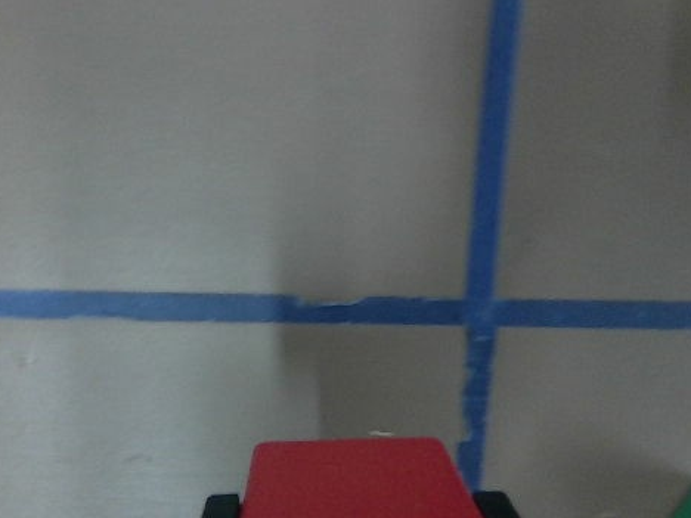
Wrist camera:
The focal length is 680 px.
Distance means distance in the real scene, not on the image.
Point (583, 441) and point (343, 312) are 9.7 cm apart.
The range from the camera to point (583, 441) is 24.4 cm.
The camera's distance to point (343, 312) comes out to 23.3 cm.
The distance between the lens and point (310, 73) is 22.3 cm.
